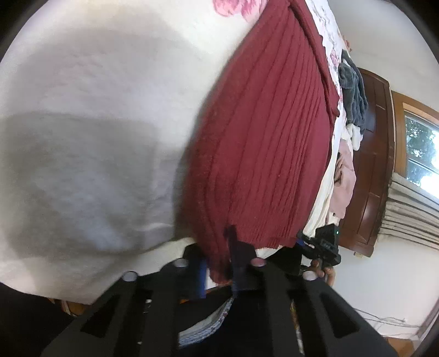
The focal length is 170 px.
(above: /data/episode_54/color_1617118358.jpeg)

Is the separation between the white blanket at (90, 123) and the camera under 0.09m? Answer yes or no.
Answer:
yes
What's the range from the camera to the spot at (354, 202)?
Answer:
approx. 0.997m
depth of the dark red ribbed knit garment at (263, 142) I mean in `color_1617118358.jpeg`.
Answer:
approx. 0.145m
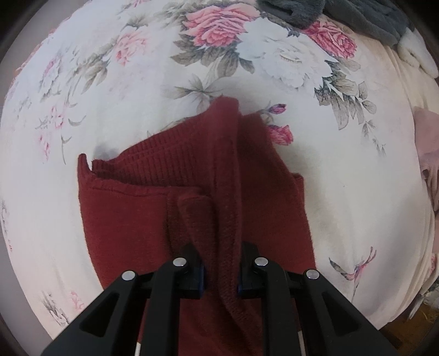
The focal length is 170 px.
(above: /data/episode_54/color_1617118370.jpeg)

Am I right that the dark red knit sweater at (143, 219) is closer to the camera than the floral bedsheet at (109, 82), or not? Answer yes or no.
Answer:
yes
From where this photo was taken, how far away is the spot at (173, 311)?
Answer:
approx. 0.048m
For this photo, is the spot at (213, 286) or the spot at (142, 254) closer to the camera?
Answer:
the spot at (213, 286)
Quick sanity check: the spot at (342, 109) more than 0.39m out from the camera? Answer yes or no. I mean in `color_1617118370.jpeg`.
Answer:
no
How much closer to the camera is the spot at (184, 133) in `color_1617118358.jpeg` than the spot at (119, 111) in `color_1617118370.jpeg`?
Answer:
0.112m
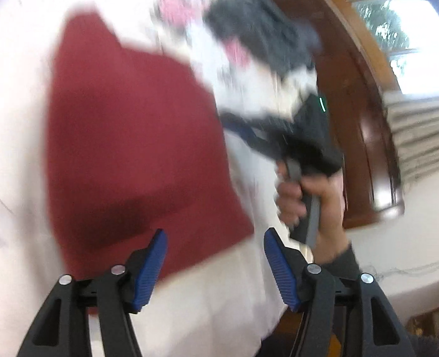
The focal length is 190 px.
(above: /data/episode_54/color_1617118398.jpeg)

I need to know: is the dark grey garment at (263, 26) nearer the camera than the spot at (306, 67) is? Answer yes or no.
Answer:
yes
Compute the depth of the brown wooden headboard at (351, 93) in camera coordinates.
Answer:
approx. 0.809m
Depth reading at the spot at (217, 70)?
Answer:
approx. 0.361m
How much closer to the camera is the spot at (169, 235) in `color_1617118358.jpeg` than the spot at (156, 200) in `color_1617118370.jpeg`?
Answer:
0.040m
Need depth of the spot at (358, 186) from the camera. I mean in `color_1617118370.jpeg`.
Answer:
approx. 0.163m
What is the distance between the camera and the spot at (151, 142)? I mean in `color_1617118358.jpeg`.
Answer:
approx. 0.073m
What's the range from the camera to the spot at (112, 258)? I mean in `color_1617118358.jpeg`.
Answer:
approx. 0.077m
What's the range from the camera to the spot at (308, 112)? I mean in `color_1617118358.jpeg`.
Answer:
approx. 0.215m
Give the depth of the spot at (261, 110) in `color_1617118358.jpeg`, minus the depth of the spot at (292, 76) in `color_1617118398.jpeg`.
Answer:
-0.544m
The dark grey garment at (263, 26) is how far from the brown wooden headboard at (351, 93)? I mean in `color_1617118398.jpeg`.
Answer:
approx. 0.661m
